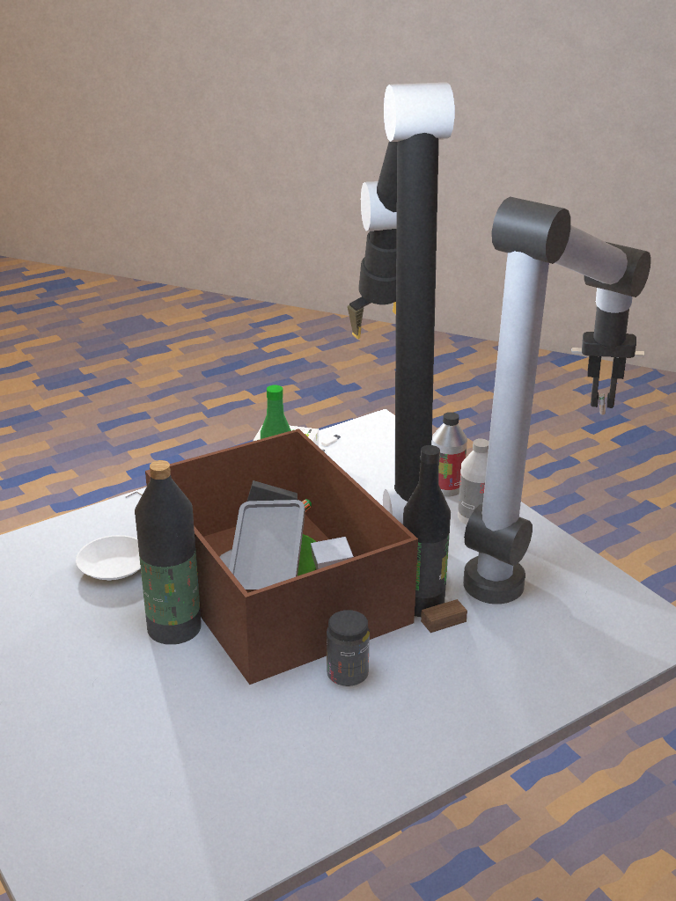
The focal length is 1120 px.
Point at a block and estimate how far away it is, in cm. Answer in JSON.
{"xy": [444, 616], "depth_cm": 182.3}
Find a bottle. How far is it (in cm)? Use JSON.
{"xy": [167, 559], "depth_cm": 171.0}
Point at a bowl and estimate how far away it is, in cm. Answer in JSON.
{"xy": [109, 557], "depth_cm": 199.1}
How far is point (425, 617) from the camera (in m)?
1.828
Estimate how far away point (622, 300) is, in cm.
191.6
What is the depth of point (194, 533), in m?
1.768
